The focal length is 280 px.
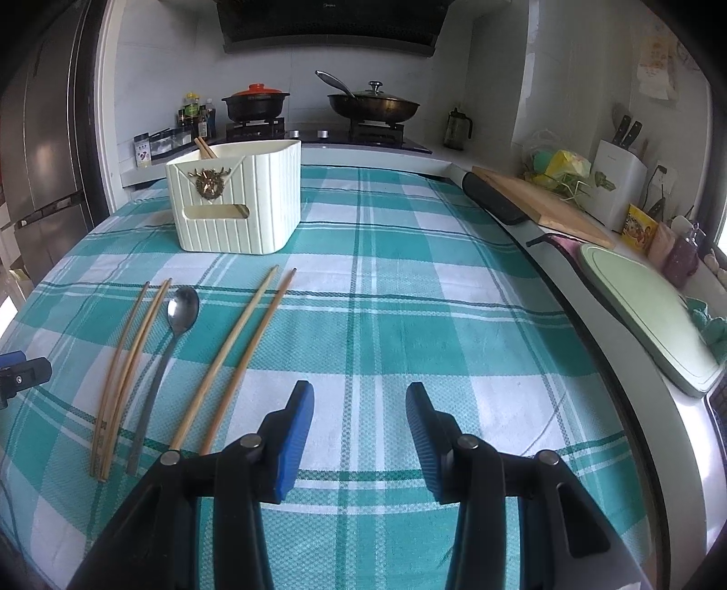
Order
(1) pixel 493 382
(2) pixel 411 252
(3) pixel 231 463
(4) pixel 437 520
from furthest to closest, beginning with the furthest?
(2) pixel 411 252, (1) pixel 493 382, (4) pixel 437 520, (3) pixel 231 463

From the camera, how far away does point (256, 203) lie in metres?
0.279

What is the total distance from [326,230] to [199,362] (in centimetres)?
25.9

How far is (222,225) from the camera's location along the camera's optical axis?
0.977 feet

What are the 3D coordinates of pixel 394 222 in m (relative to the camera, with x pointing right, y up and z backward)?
(0.057, 0.145, -0.427)

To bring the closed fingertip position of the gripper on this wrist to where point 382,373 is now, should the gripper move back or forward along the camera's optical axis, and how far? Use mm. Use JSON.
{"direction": "forward", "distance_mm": 84}

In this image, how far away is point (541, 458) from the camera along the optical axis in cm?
6.3

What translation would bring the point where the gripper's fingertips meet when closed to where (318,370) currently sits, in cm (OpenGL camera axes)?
(-3.2, -0.7, -8.1)

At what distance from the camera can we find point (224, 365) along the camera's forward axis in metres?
0.203

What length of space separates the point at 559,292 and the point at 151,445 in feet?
1.597

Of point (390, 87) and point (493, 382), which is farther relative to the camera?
point (390, 87)

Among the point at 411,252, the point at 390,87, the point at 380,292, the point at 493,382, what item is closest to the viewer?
the point at 493,382

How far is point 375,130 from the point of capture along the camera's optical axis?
79.8cm

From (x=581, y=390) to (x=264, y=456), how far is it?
0.923ft

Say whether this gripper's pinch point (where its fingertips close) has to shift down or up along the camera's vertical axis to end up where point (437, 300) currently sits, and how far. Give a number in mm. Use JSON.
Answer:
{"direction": "up", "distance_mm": 50}

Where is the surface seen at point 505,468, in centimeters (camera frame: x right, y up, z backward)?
(4.5, -4.7, -6.7)

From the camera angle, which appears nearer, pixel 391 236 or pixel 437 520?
pixel 437 520

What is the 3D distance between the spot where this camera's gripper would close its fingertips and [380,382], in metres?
0.080

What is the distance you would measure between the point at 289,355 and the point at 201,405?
82 millimetres

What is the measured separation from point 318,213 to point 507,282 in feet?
0.998

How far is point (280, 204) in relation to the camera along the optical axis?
0.984 ft

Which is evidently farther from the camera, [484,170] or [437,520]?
[484,170]

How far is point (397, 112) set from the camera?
2.414 feet

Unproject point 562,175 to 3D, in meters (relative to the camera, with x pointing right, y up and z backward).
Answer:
(0.571, 0.387, -0.552)

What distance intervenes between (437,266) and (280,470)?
313mm

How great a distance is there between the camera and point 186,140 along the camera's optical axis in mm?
791

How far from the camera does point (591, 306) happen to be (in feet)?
0.783
